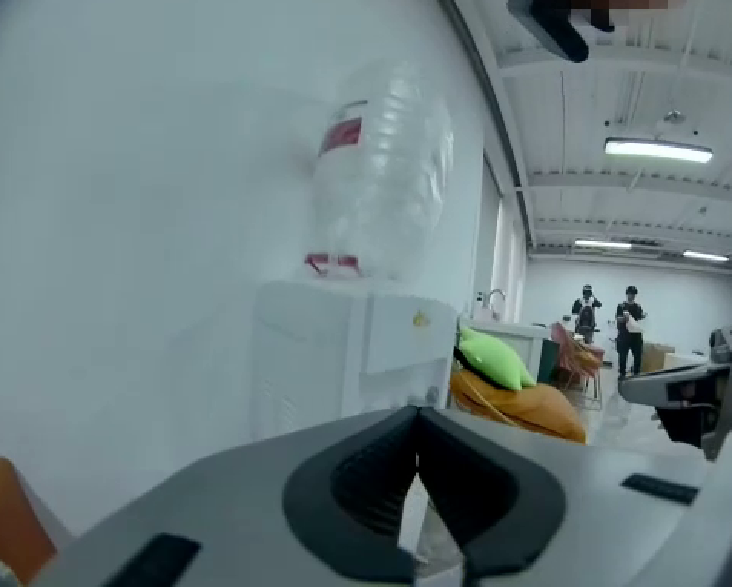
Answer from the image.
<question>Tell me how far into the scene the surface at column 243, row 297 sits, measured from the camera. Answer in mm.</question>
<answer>431 mm.</answer>
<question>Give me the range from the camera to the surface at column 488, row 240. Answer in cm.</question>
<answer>234.0 cm.</answer>
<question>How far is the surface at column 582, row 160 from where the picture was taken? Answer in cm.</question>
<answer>181.4 cm.</answer>
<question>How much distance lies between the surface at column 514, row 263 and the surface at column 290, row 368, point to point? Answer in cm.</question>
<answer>402.1 cm.</answer>
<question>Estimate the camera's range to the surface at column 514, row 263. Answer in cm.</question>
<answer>335.0 cm.</answer>
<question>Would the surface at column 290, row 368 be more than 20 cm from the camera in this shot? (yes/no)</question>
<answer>Yes.</answer>
